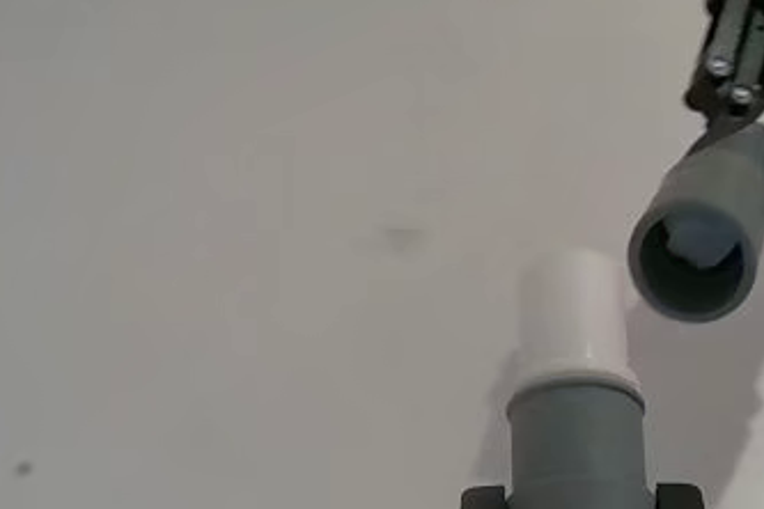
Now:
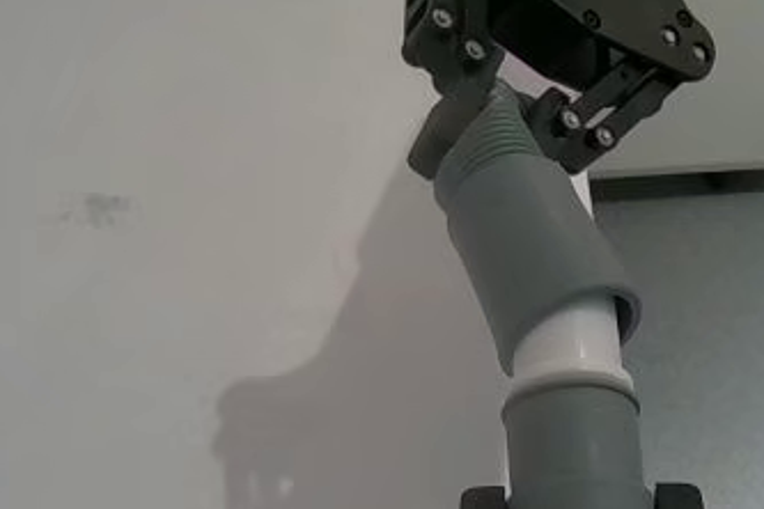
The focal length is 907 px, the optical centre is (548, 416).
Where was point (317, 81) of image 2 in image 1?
[602, 142]
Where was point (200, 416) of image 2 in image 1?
[478, 429]
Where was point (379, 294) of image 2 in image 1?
[646, 339]
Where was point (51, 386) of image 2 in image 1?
[354, 387]
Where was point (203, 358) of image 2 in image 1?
[483, 379]
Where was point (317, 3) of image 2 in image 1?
[606, 73]
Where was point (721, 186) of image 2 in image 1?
out of view
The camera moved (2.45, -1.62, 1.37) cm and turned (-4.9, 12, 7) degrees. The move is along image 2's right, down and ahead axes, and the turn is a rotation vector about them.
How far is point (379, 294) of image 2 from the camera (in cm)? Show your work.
Same point in image 1: (646, 339)
Lens distortion: small
Without the rotation = (646, 339) rotated by (4.9, -12, -7) degrees = (441, 260)
Disparity in x = 441 - 379 = 62 px
Pixels from centre = 441 - 548 = -107 px
Depth = (focal length * move right - pixels from centre * move ahead) / disparity = (907 * 2.45 - (-107) * 1.37) / 62 = (2222.15 - (-146.59)) / 62 = 2368.74 / 62 = 38.2 cm
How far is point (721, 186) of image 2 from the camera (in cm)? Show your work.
Same point in image 1: out of view, so can't triangulate
Depth ≈ 155.6 cm
